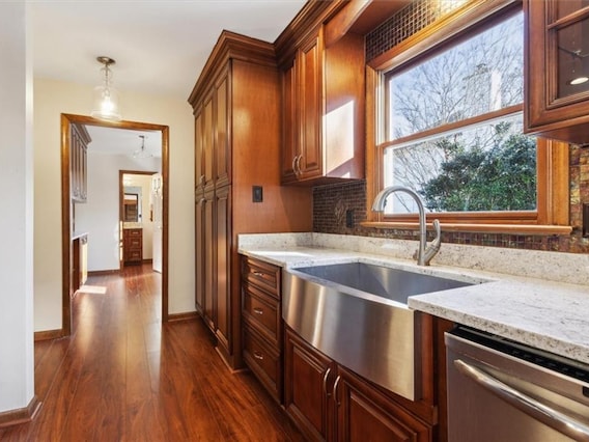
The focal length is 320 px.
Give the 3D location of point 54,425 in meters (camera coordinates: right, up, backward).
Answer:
(-1.29, -1.10, -1.71)

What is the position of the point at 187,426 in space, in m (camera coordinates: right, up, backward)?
(-0.57, -1.09, -1.69)

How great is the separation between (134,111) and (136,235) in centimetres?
464

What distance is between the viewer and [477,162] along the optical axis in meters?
1.62

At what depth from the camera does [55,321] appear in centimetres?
300

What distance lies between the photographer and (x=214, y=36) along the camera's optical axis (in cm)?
237

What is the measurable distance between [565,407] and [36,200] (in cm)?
381

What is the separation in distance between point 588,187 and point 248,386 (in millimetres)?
2052

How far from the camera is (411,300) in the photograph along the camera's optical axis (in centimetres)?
92

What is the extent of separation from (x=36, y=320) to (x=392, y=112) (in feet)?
11.7

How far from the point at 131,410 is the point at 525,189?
234 centimetres

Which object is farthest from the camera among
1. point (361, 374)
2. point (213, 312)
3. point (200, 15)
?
point (213, 312)

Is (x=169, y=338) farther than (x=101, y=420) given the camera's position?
Yes

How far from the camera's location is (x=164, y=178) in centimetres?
353

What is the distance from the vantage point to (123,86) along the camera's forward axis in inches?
128

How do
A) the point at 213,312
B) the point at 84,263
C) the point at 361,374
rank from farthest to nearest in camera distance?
the point at 84,263
the point at 213,312
the point at 361,374

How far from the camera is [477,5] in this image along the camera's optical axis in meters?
1.49

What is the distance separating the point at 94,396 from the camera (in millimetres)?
1986

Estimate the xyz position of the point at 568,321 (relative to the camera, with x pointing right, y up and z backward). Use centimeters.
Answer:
(62, -23, -73)

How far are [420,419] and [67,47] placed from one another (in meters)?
3.27

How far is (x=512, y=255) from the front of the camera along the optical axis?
4.33 feet

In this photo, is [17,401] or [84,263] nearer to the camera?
[17,401]

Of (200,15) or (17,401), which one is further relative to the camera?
(200,15)
